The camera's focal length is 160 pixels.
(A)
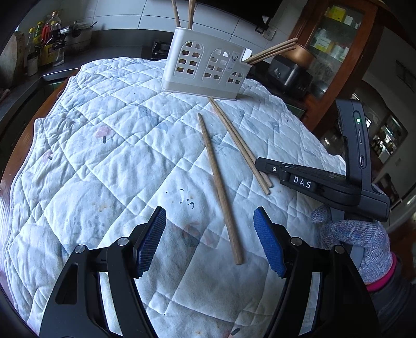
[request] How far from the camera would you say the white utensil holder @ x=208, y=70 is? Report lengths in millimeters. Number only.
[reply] 294
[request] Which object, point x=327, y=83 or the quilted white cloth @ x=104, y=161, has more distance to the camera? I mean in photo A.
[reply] point x=327, y=83
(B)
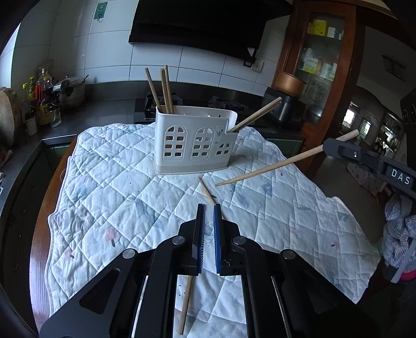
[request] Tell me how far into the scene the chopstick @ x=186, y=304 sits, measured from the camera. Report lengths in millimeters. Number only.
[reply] 155
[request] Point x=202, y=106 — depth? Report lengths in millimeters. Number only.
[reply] 971
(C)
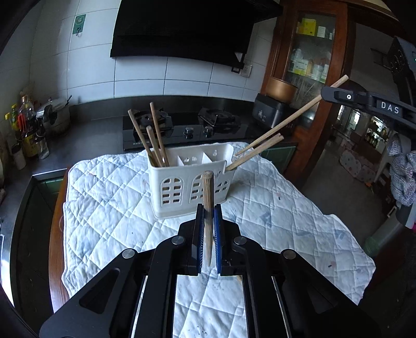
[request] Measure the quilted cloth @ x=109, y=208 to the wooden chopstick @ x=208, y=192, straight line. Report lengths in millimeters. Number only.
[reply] 328
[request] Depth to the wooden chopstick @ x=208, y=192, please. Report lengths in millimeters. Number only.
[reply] 117
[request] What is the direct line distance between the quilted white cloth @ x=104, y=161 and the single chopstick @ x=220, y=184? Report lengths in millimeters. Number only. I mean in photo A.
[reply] 137
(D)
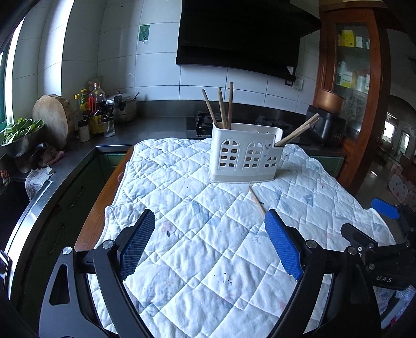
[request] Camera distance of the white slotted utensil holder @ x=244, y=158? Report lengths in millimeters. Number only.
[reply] 385
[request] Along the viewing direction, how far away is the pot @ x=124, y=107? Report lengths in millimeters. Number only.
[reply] 820
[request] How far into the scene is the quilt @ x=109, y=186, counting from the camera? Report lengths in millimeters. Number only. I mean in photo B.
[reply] 292
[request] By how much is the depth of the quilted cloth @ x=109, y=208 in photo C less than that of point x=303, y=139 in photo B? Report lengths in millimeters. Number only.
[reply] 719
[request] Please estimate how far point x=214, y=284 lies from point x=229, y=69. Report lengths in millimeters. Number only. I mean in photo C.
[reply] 1250
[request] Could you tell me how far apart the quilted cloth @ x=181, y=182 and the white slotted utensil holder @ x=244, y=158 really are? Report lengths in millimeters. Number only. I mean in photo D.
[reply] 168
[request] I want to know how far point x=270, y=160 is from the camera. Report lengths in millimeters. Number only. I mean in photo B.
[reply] 524
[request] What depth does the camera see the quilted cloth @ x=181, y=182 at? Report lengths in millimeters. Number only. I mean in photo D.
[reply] 405
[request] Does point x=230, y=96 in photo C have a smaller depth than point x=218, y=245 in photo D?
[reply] No
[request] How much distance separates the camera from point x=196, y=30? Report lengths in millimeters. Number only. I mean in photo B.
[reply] 722
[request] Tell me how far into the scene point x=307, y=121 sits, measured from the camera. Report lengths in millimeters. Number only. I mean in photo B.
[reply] 1026
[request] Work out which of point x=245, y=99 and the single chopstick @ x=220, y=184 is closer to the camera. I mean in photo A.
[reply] single chopstick @ x=220, y=184
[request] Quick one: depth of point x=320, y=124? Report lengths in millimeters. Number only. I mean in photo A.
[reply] 971
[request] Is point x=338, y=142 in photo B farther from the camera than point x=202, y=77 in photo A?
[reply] No
